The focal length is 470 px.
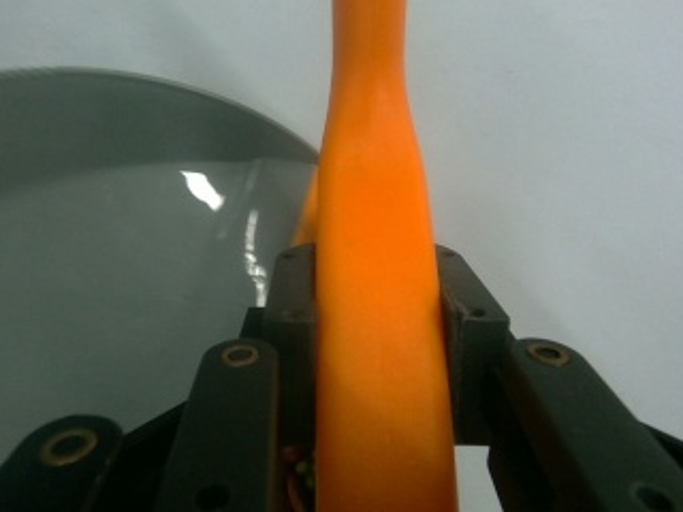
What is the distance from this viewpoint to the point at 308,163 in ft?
0.561

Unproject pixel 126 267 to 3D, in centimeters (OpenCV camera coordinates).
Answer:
(-7.2, 0.4, 15.2)

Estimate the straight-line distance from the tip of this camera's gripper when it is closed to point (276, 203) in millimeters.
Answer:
63

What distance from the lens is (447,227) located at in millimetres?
164

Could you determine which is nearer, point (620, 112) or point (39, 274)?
point (39, 274)

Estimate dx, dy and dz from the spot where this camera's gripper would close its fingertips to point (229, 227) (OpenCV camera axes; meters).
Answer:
(-0.043, -0.016, 0.047)

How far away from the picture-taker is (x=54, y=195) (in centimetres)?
16.1

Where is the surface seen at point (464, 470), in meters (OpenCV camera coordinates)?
(0.031, 0.054, 0.117)

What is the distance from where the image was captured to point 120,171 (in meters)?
0.165

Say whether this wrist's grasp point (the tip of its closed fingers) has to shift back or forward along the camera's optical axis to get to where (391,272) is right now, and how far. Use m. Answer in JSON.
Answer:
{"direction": "back", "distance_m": 0.027}

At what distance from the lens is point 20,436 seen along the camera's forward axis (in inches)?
5.15

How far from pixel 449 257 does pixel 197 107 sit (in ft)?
0.402

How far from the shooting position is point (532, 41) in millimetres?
200

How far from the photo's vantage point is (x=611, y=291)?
6.25 inches

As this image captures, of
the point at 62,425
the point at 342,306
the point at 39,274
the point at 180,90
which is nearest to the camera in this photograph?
the point at 62,425

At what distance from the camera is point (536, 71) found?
19.4cm

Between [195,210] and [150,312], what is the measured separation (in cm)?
3.9

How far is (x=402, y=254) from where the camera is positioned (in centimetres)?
8.7

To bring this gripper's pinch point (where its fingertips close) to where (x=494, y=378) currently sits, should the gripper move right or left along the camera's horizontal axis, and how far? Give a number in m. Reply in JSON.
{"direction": "right", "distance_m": 0.020}

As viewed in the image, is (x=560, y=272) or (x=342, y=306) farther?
(x=560, y=272)

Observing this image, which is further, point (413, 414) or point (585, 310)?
point (585, 310)

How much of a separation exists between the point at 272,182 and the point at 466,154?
0.073 metres

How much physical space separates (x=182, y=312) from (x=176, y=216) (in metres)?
0.035

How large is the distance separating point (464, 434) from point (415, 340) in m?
0.018

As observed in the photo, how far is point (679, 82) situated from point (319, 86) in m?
0.150

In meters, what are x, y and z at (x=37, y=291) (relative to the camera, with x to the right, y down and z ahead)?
(-0.100, 0.012, 0.147)

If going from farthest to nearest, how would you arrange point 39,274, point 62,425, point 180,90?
point 180,90
point 39,274
point 62,425
